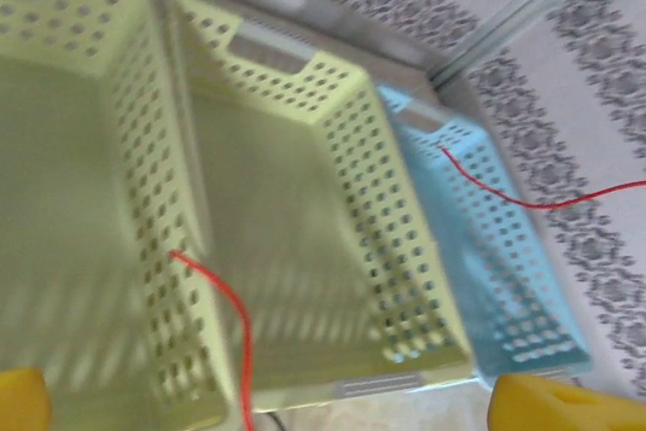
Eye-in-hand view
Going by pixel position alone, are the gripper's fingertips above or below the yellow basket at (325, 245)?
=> Below
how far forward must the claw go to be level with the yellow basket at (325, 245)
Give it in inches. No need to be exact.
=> Approx. 12 in
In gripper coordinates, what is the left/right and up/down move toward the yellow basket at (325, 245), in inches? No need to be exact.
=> 2 in to the right and 5 in down
